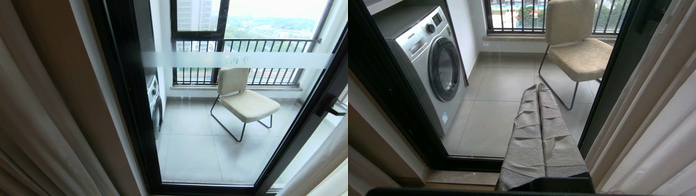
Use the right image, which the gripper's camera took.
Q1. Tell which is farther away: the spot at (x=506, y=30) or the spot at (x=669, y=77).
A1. the spot at (x=506, y=30)

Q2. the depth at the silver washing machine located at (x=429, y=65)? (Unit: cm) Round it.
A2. 97 cm

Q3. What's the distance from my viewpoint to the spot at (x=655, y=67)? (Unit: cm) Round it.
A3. 33 cm

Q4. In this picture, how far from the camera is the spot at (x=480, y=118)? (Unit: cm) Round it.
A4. 137 cm

